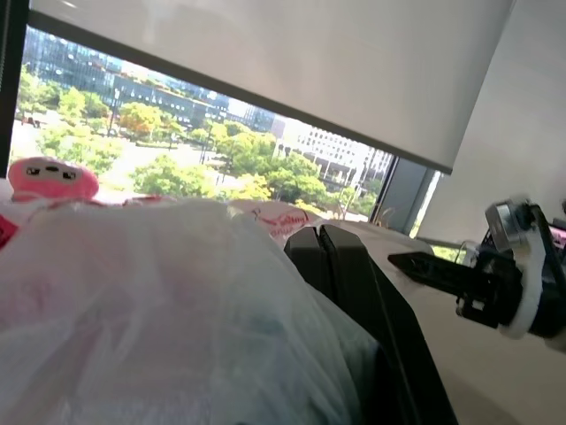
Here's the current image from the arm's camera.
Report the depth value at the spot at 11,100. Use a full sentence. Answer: The spot at 11,100 is at a depth of 47.9 centimetres.
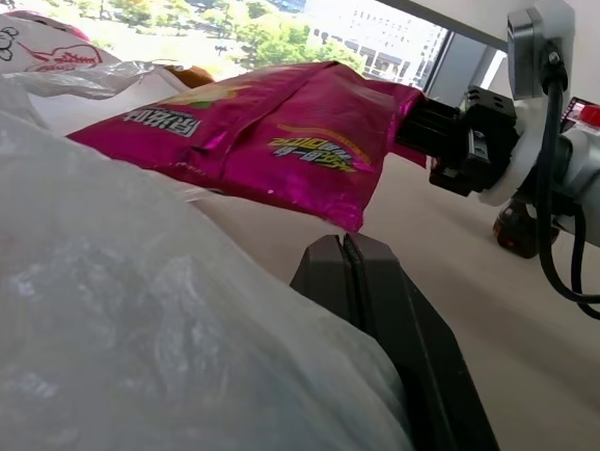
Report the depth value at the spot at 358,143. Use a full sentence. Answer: The spot at 358,143 is at a depth of 18.3 centimetres.
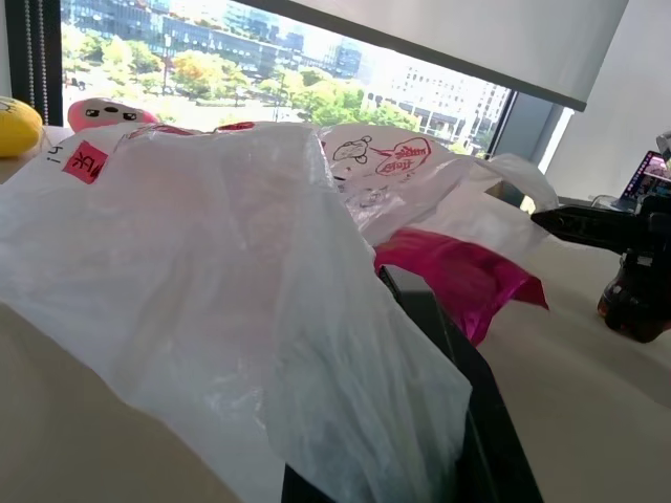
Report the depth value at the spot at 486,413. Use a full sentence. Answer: The spot at 486,413 is at a depth of 6.2 centimetres.
